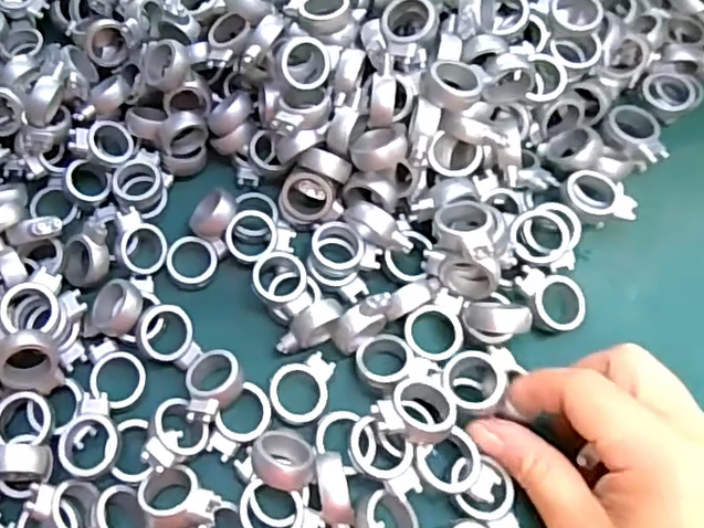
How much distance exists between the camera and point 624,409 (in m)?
0.273

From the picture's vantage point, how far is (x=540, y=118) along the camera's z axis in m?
0.376

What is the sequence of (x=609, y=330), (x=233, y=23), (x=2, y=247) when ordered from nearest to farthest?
(x=2, y=247) < (x=233, y=23) < (x=609, y=330)

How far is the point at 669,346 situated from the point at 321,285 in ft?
0.544

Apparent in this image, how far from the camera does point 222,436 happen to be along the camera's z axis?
0.296 meters

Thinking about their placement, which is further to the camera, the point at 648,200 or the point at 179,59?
the point at 648,200

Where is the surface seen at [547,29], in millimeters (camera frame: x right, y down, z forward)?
(99, -125, 359)

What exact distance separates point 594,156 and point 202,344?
0.221 m

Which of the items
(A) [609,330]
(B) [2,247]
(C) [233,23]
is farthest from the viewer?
(A) [609,330]

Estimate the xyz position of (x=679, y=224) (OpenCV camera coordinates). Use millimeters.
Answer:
(162, -24, 381)

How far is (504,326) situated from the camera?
0.318m

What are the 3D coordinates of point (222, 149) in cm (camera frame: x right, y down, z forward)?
(-7.1, -6.2, 33.8)

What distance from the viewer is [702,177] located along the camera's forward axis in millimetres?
395

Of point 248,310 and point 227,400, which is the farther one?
point 248,310

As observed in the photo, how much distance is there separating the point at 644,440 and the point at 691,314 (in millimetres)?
124

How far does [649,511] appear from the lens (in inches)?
10.24

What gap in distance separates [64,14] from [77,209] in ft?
0.418

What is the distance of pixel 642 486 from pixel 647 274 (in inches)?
5.41

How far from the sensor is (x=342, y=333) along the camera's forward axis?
0.311 meters

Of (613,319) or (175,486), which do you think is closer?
(175,486)

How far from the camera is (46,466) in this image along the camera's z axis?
0.268 m

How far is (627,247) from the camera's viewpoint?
372 mm

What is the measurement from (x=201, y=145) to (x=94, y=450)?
16.1 centimetres
